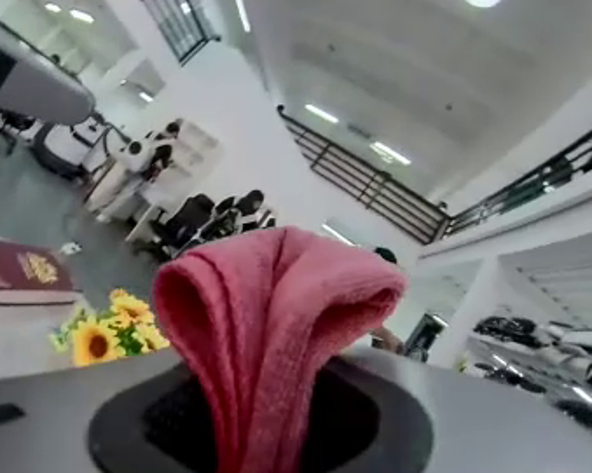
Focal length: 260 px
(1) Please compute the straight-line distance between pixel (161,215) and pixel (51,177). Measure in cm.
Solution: 157.1 centimeters
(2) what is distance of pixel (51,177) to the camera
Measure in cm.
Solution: 248.5 centimeters
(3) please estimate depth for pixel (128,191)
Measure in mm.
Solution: 3039 millimeters
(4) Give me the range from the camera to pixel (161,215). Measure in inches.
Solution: 130.4 inches
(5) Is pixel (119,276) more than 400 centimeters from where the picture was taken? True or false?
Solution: false
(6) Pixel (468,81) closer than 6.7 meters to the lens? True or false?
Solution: true
